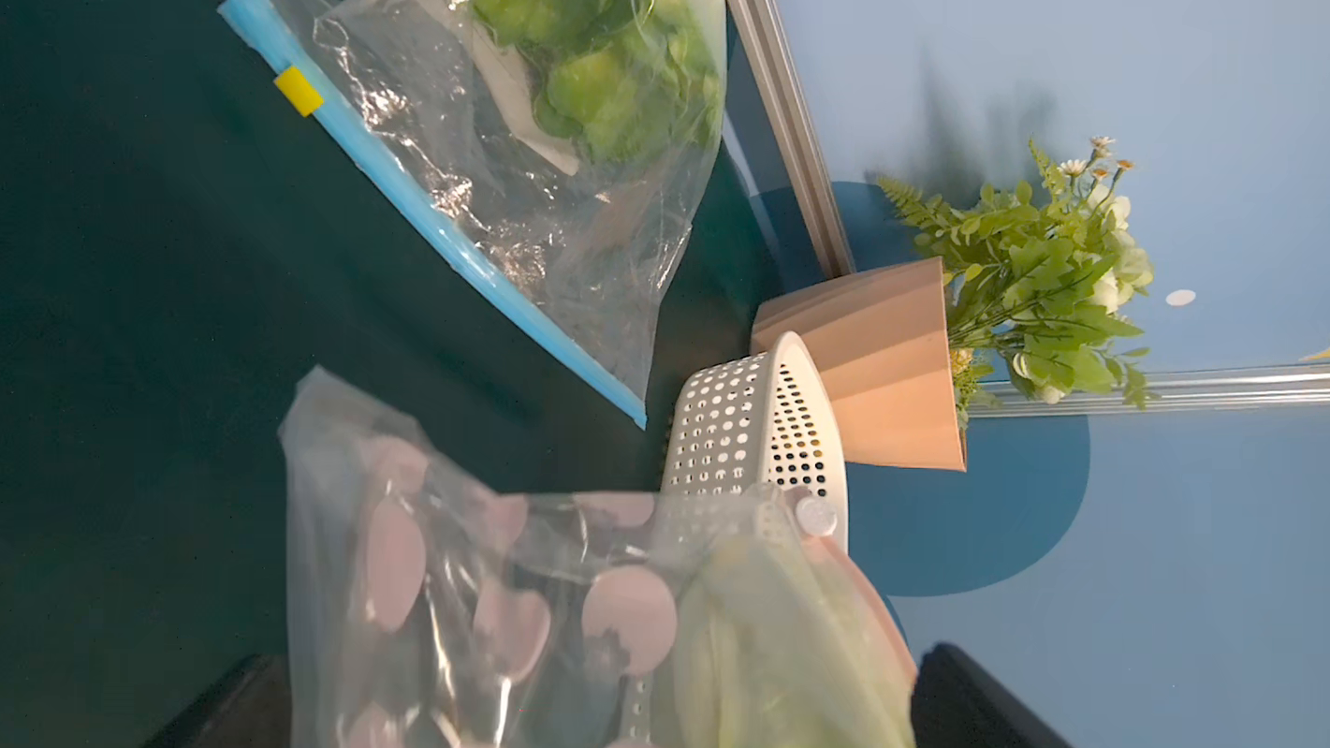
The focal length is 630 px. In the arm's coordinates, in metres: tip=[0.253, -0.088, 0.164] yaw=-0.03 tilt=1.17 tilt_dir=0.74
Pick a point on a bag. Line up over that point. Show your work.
Bag: pixel (516, 82)
Where the gripper would land: (123, 576)
Gap right in the picture ~ 0.100 m
Gap up in the picture ~ 0.174 m
Picture right, in the arm's axes = (cos(yaw), sin(yaw)) = (cos(-0.03), sin(-0.03)) = (1.000, -0.030)
Picture up, in the arm's axes = (-sin(yaw), cos(yaw)) = (0.030, 1.000)
Move = gap right * picture right + gap up * picture up = 0.100 * (1.000, -0.030) + 0.174 * (0.030, 1.000) = (0.105, 0.171) m
Goal = tip + move = (0.253, -0.088) + (0.105, 0.171) = (0.358, 0.083) m
Length of the move = sqrt(0.105**2 + 0.171**2) = 0.201 m
Already lined up (within 0.02 m)? 0.201 >= 0.02, so no
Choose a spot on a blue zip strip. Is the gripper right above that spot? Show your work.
Blue zip strip: pixel (248, 12)
Where the gripper would land: (123, 576)
Gap right in the picture ~ 0.000 m
Gap up in the picture ~ 0.153 m
Picture right, in the arm's axes = (cos(yaw), sin(yaw)) = (cos(-0.03), sin(-0.03)) = (1.000, -0.030)
Picture up, in the arm's axes = (-sin(yaw), cos(yaw)) = (0.030, 1.000)
Move = gap right * picture right + gap up * picture up = 0.000 * (1.000, -0.030) + 0.153 * (0.030, 1.000) = (0.005, 0.153) m
Goal = tip + move = (0.253, -0.088) + (0.005, 0.153) = (0.258, 0.065) m
Length of the move = sqrt(0.005**2 + 0.153**2) = 0.153 m
Lined up (within 0.02 m)? 0.153 >= 0.02, so no
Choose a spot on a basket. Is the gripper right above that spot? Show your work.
Basket: pixel (753, 430)
Where the gripper would land: (123, 576)
Gap right in the picture ~ 0.301 m
Gap up in the picture ~ 0.045 m
Picture right, in the arm's axes = (cos(yaw), sin(yaw)) = (cos(-0.03), sin(-0.03)) = (1.000, -0.030)
Picture up, in the arm's axes = (-sin(yaw), cos(yaw)) = (0.030, 1.000)
Move = gap right * picture right + gap up * picture up = 0.301 * (1.000, -0.030) + 0.045 * (0.030, 1.000) = (0.302, 0.036) m
Goal = tip + move = (0.253, -0.088) + (0.302, 0.036) = (0.555, -0.052) m
Length of the move = sqrt(0.302**2 + 0.036**2) = 0.304 m
Lined up (within 0.02 m)? 0.304 >= 0.02, so no
